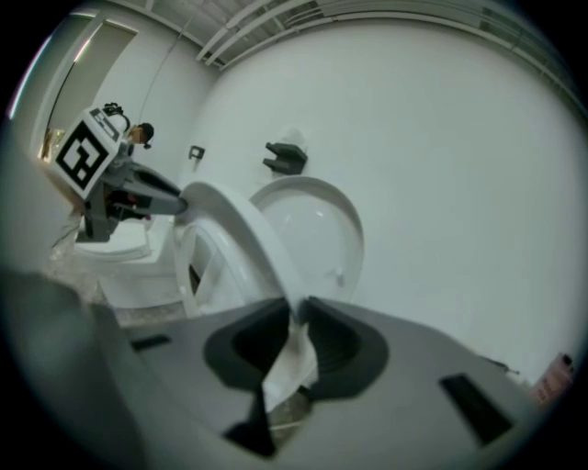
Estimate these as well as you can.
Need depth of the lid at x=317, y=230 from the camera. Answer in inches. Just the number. 12.2
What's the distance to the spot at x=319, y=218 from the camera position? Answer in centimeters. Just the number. 31.3
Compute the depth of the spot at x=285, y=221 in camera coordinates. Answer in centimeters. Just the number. 34.4
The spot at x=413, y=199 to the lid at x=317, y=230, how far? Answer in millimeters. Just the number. 328
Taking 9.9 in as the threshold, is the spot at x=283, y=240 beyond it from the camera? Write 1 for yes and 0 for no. 1
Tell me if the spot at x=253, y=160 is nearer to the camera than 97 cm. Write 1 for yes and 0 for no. 1
